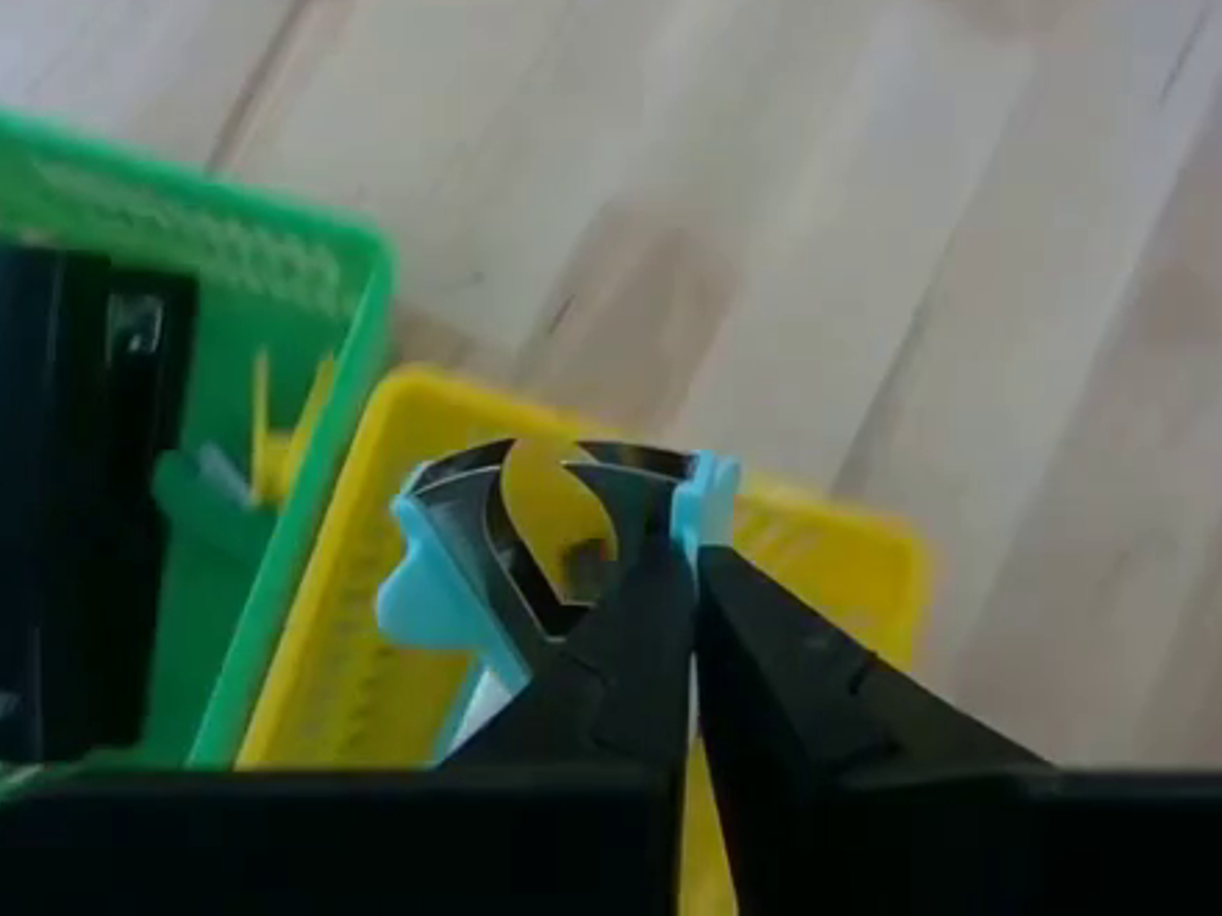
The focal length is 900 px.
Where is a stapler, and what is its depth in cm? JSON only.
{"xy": [40, 501], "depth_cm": 21.4}
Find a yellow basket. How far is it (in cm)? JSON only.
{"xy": [837, 559], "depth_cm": 20.5}
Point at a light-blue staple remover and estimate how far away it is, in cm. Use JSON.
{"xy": [442, 584], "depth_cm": 13.6}
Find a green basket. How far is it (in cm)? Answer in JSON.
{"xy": [101, 209], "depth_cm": 22.0}
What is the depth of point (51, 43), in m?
0.269
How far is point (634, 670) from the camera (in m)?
0.073
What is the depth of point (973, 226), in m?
0.269
